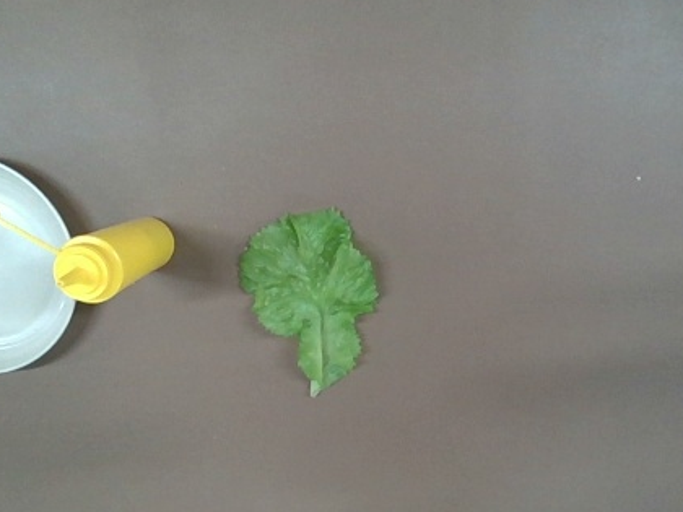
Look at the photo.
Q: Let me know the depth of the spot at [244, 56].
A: 54.9 centimetres
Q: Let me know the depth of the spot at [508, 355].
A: 58.2 centimetres
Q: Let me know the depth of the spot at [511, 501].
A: 60.4 centimetres
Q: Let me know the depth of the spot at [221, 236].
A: 57.3 centimetres
